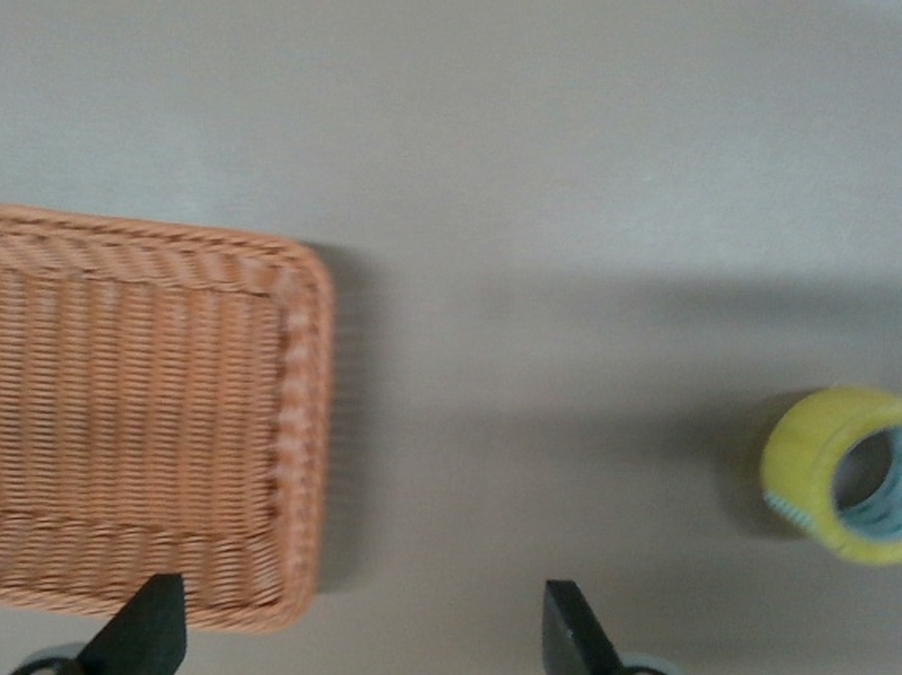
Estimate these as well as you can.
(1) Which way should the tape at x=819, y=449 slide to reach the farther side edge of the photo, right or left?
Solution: left
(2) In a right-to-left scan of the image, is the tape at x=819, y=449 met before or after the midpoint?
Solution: before
